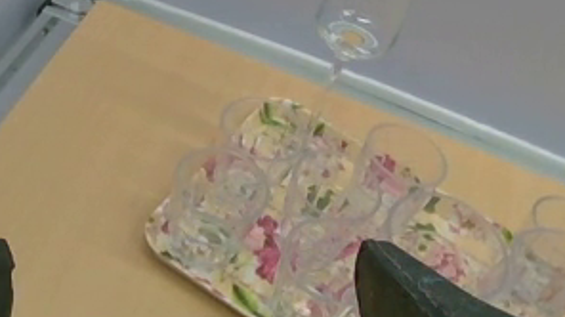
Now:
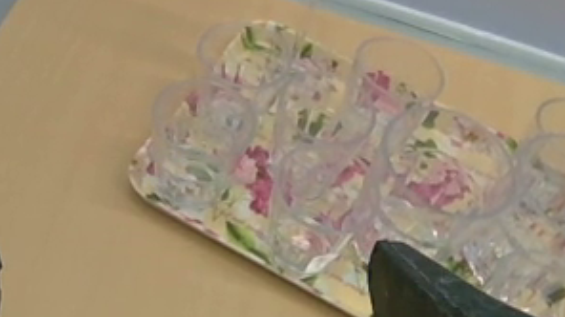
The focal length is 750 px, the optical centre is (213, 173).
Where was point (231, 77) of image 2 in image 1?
[248, 148]
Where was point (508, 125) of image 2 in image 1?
[505, 216]
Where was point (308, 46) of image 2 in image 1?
[320, 126]
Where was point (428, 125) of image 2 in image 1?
[429, 209]
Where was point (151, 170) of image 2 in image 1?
[166, 229]
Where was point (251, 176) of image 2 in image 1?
[258, 243]
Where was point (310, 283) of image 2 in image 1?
out of view
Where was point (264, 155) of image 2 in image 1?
[273, 225]
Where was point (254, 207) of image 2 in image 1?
[260, 272]
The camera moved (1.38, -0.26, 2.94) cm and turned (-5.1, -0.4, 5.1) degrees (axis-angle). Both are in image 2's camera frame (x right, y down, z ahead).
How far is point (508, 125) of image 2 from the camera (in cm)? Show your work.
Same point in image 1: (505, 216)
Lens distortion: small
Without the rotation = (505, 216) rotated by (5.1, 0.4, -5.1) degrees = (511, 123)
Parallax in x = 511 − 508 = 3 px, too small to triangulate
Estimated depth ≈ 60.7 cm
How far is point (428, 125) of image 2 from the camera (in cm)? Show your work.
Same point in image 1: (429, 209)
Lens distortion: small
Without the rotation = (429, 209) rotated by (5.1, 0.4, -5.1) degrees = (434, 123)
Parallax in x = 434 − 428 = 6 px, too small to triangulate
Estimated depth ≈ 58.6 cm
